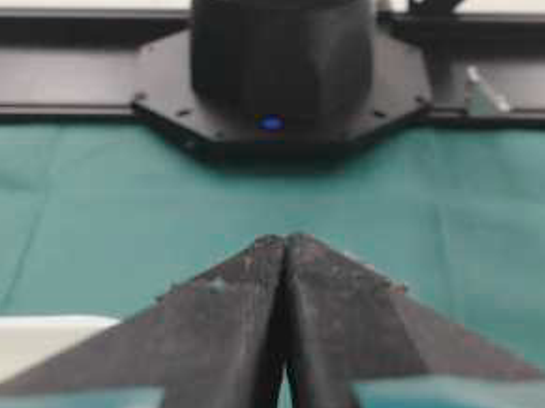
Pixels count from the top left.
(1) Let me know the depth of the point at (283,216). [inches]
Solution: The point at (283,216) has a depth from the camera of 29.0 in.
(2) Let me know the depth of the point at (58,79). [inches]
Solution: The point at (58,79) has a depth from the camera of 35.7 in.
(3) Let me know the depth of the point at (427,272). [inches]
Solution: The point at (427,272) has a depth from the camera of 27.1 in.
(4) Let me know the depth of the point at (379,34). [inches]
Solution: The point at (379,34) has a depth from the camera of 36.9 in.
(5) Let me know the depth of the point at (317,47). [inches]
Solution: The point at (317,47) has a depth from the camera of 30.6 in.
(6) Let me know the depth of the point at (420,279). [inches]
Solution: The point at (420,279) has a depth from the camera of 26.8 in.
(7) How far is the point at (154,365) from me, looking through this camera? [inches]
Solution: The point at (154,365) lies at roughly 3.7 in from the camera.
